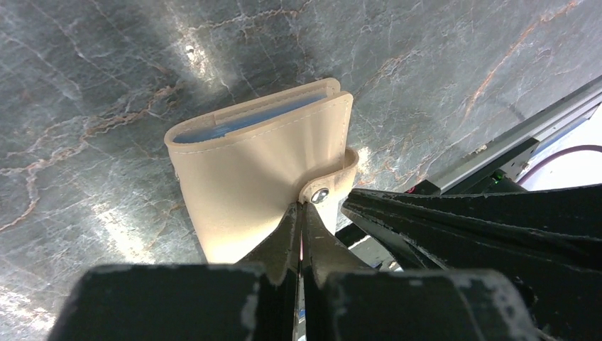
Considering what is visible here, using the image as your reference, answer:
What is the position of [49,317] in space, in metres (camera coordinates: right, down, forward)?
(-0.108, 0.061, 0.128)

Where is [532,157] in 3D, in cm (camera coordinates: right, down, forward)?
(30.6, -2.0, 41.3)

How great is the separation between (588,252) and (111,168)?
0.142m

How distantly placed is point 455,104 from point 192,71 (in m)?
0.182

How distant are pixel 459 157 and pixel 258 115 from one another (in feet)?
0.736

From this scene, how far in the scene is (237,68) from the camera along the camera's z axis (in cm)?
11.0

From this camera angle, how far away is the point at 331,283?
35 millimetres

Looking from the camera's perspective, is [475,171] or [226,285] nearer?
[226,285]

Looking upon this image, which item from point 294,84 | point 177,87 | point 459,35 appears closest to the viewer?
point 177,87

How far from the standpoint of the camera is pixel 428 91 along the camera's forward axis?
0.611 feet

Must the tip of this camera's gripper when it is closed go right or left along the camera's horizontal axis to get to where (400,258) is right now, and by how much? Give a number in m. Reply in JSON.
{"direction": "right", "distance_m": 0.044}

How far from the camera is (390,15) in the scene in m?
0.134

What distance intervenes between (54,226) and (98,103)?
0.049 m

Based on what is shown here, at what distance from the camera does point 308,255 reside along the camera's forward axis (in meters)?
0.085

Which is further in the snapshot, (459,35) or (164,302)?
(459,35)

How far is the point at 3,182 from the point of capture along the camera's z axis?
0.090 metres

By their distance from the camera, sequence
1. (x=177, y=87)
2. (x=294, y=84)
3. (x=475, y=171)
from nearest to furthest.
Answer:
(x=177, y=87)
(x=294, y=84)
(x=475, y=171)

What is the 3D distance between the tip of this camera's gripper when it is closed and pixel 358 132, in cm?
5.6

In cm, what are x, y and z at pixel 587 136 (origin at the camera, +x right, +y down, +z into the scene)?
(45.2, -5.7, 48.9)

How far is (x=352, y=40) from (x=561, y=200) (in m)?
0.094

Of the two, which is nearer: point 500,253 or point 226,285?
point 226,285

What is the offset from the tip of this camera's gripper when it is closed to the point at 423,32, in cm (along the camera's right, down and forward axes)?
(6.1, -8.8, 0.3)

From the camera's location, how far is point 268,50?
11.2cm

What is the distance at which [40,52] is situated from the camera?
78 mm

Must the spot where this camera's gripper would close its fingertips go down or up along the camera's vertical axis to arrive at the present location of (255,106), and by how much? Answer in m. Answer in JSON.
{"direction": "up", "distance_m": 0.044}

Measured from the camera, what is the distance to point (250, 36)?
105 millimetres

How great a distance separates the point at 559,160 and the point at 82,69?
2.122 ft
